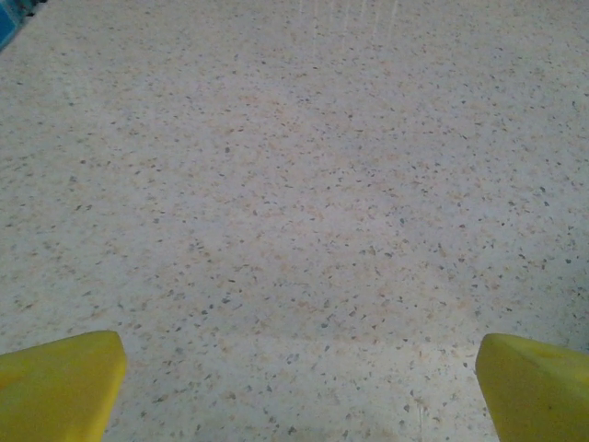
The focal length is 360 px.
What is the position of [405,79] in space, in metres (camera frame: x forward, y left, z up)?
(0.297, -0.092, 0.117)

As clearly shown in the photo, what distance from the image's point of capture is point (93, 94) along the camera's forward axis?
0.29 m

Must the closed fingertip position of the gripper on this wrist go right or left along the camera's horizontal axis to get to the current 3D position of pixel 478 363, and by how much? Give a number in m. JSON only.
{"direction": "right", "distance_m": 0.047}

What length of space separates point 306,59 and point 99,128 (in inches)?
7.02

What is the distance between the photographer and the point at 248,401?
0.538ft

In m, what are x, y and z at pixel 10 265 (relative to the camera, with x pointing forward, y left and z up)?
(0.203, 0.163, -0.026)

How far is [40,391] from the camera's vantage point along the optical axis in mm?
66

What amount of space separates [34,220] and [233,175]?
0.413 feet

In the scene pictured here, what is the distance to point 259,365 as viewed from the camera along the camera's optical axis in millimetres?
173

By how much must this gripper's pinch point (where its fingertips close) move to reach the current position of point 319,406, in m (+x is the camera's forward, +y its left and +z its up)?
(0.070, -0.010, -0.051)

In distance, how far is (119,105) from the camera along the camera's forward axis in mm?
280

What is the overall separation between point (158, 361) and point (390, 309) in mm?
120

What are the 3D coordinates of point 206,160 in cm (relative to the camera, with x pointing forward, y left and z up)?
(24.7, 6.1, 4.1)

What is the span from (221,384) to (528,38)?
391 mm

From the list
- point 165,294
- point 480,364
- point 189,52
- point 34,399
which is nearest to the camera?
point 34,399

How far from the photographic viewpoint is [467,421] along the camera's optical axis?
6.28 inches

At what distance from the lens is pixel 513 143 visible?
256 millimetres

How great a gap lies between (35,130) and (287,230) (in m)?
0.21

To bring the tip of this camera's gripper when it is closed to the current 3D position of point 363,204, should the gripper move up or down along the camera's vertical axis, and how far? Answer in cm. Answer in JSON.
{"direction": "up", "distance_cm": 4.4}

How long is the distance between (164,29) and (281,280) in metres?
0.29

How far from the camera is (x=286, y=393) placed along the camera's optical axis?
0.17 metres

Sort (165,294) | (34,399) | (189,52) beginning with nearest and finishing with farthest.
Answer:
(34,399) < (165,294) < (189,52)

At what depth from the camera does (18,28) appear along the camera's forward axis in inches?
13.60

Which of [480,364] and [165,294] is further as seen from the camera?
[165,294]

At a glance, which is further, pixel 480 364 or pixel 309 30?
pixel 309 30

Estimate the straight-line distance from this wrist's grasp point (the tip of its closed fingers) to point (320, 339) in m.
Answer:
0.09

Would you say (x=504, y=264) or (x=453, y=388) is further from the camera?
(x=504, y=264)
